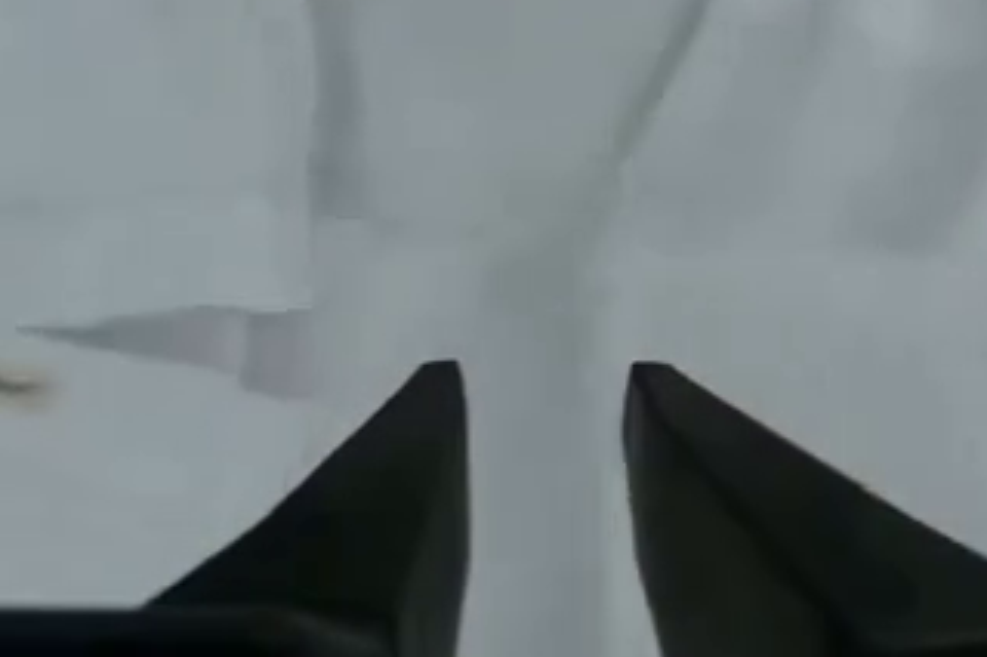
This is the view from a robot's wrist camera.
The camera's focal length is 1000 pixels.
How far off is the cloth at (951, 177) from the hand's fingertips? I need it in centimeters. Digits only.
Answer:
18.1
